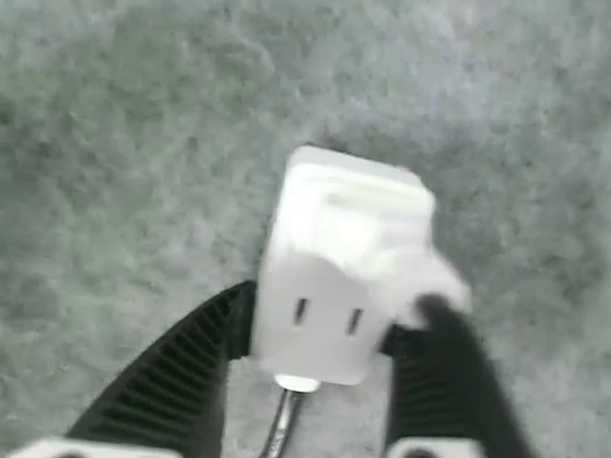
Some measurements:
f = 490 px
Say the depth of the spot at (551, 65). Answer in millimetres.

113 millimetres

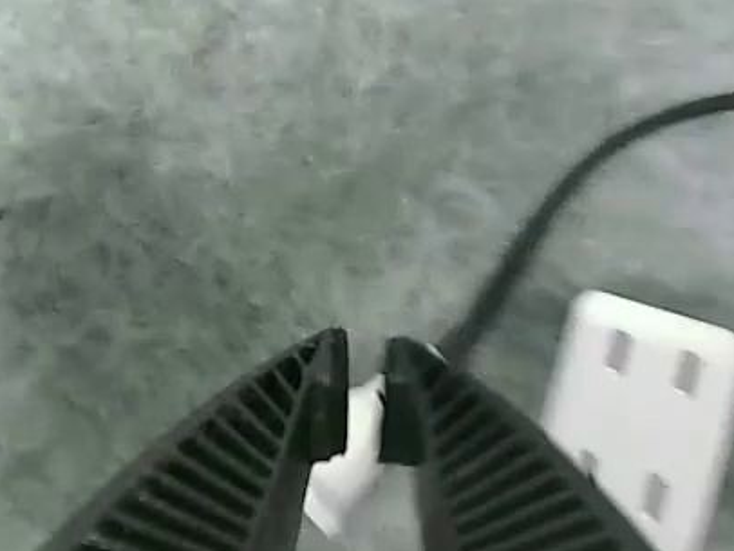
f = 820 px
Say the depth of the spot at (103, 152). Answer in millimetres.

202 millimetres

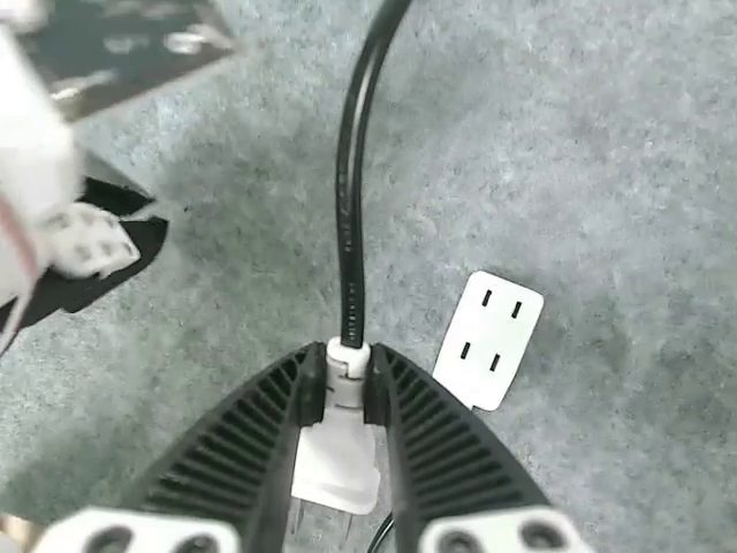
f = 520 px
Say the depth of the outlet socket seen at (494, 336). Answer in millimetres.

223 millimetres

